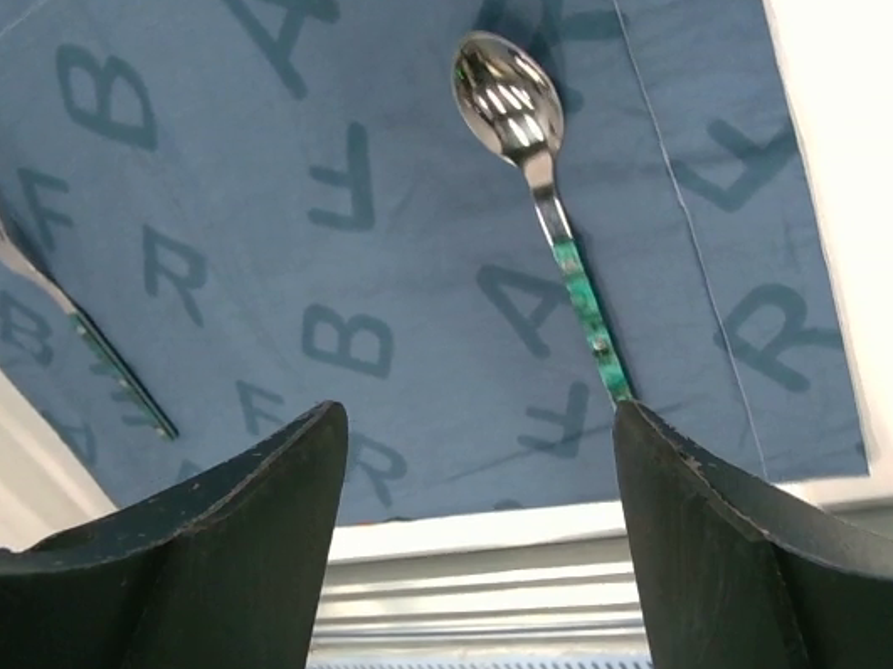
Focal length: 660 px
Trading the positions of the spoon at [507, 96] and the fork at [2, 237], which of them, the spoon at [507, 96] or the fork at [2, 237], moves to the left? Answer: the spoon
First claim: the fork at [2, 237] is not nearer the camera than the spoon at [507, 96]. Second claim: the spoon at [507, 96] is not nearer the camera than the fork at [2, 237]. Which is accurate, the first claim or the second claim? Answer: the first claim
In a left-right mirrored copy of the photo, which side of the spoon at [507, 96] is the fork at [2, 237] on, right or left? Answer: right
With a gradient filter shading the lower part of the frame, which of the fork at [2, 237] or the spoon at [507, 96] receives heavier shading? Answer: the fork
If this image loads line by line from the top down, which of the fork at [2, 237] or the spoon at [507, 96] appears on screen first? Answer: the spoon
